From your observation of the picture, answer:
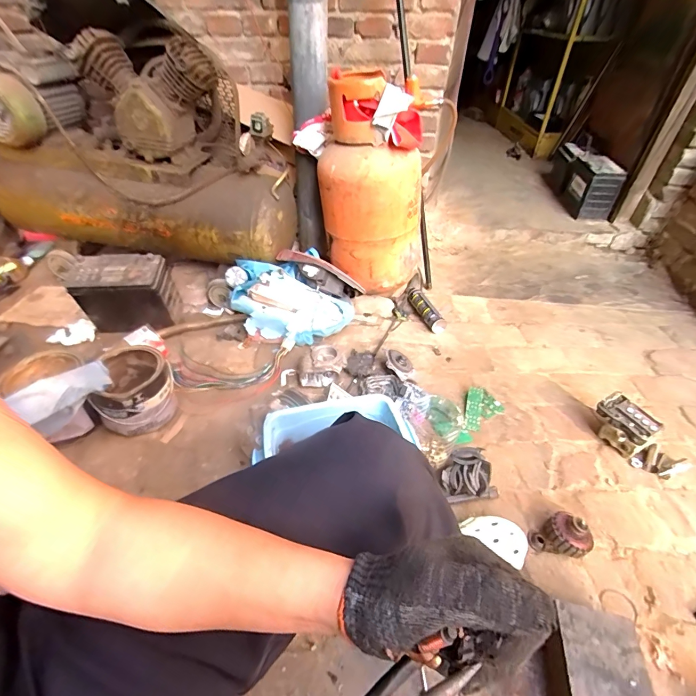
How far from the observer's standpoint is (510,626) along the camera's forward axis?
0.188 m

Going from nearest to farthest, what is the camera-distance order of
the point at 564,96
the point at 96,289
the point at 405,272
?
the point at 96,289, the point at 405,272, the point at 564,96

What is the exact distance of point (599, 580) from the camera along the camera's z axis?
0.688 metres

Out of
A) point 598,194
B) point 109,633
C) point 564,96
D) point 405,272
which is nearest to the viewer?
point 109,633

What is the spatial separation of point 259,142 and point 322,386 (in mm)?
769

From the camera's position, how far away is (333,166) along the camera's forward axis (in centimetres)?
106.8

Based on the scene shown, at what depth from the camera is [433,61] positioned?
131.0cm

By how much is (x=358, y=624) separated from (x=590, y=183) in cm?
181.1

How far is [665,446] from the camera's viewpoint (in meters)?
0.870

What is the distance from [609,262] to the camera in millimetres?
1486

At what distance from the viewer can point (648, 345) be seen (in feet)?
3.768

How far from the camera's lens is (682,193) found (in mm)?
1297

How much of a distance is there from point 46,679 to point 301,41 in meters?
1.414

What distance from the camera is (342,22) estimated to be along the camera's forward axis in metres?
1.275

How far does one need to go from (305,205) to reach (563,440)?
1.128m

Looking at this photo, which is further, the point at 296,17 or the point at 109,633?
the point at 296,17

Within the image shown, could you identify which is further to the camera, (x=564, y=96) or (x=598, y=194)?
(x=564, y=96)

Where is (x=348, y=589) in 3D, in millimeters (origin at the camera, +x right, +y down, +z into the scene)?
(0, 148, 233)

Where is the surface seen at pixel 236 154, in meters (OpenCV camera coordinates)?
(-0.388, -0.671, 1.320)

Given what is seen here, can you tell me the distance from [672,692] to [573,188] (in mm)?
1699

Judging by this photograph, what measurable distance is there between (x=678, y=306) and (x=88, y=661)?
5.444 ft

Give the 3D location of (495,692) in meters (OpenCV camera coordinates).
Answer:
(0.224, 0.523, 0.578)
